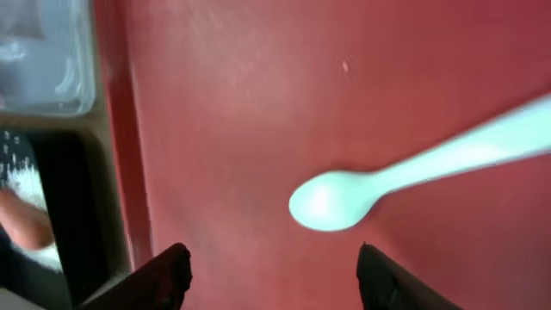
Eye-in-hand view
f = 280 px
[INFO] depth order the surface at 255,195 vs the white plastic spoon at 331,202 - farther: the surface at 255,195
